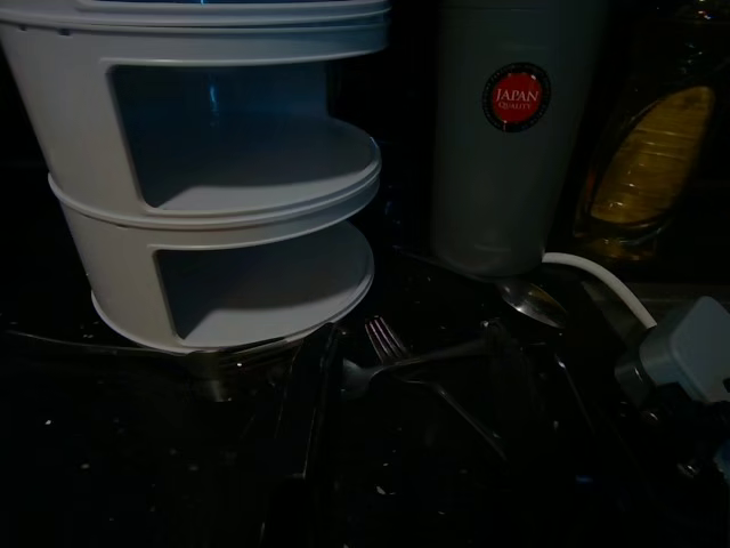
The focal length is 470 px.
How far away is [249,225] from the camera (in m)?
0.271

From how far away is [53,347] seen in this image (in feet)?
1.071

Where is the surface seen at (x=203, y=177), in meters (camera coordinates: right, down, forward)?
(-0.107, -0.063, 0.299)

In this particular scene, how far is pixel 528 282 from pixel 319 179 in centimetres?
21.3

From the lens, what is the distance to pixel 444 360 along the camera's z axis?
1.097 ft

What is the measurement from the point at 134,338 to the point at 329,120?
241 millimetres

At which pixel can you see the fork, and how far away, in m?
(394, 354), 0.337 m

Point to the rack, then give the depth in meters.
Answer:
(229, 195), 0.280 meters

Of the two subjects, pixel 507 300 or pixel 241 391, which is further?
pixel 507 300

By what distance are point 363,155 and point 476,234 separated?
0.409 feet

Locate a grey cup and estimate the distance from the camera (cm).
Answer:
[513, 137], 34.8 cm

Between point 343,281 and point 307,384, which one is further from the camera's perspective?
point 343,281

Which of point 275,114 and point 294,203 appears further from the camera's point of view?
point 275,114

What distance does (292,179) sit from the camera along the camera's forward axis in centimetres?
30.4

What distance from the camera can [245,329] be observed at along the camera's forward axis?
32.5 centimetres

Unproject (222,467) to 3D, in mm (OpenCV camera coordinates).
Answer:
(-81, 107, 257)

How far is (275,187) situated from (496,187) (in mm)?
183

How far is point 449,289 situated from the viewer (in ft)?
1.340

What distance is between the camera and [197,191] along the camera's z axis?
11.12 inches

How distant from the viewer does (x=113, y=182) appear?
0.252 metres
